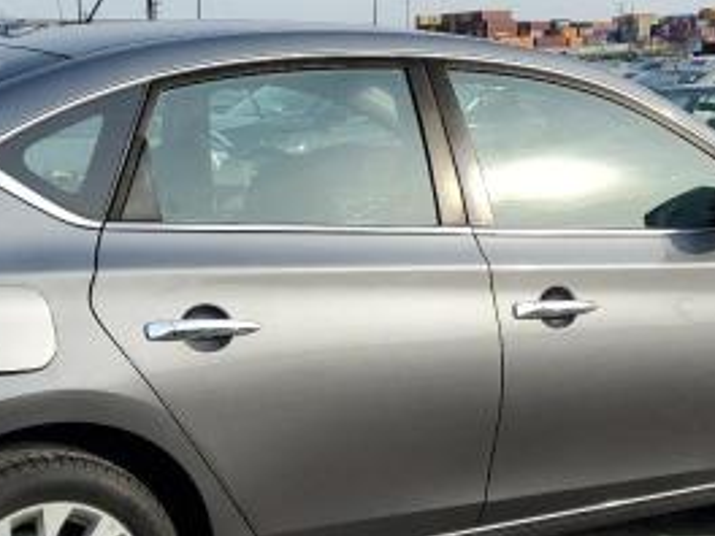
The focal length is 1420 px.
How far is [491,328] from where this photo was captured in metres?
3.73

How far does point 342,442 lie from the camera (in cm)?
351

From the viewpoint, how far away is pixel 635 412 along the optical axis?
4.04 meters

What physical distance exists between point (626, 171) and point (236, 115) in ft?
4.15

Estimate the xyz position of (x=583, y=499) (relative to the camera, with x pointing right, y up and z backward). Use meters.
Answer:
(0.64, -0.66, -4.04)

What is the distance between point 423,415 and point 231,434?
553 millimetres

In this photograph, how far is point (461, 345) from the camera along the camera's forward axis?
367 centimetres

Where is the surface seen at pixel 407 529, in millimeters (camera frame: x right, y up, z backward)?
(132, -688, -3710)

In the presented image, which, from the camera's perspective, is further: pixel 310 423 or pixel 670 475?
pixel 670 475

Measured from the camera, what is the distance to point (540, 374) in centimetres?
382

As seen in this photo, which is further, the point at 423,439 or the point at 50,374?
the point at 423,439

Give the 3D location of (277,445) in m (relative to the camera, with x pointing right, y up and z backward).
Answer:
(-0.19, -0.43, -3.40)

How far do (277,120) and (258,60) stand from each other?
6.1 inches

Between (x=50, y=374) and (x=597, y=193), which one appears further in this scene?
(x=597, y=193)

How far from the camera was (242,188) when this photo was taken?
351 centimetres

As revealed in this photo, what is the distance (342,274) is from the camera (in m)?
3.51

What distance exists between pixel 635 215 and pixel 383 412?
1085mm

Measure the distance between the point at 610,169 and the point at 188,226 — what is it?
1391mm

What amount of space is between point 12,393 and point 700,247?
2158 mm

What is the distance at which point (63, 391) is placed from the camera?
306 cm

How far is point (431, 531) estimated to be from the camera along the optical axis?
376 cm
